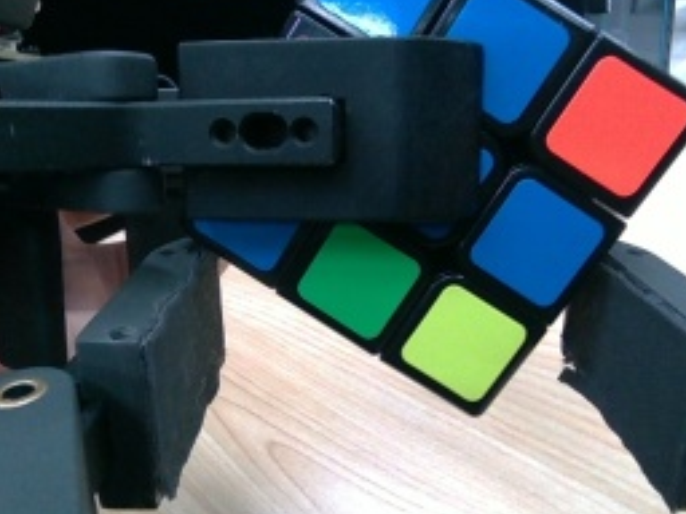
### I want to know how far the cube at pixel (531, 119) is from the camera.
8.3 cm

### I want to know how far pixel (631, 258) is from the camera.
10.2 cm

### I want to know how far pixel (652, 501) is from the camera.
18.9 cm

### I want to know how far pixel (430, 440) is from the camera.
22.7 cm

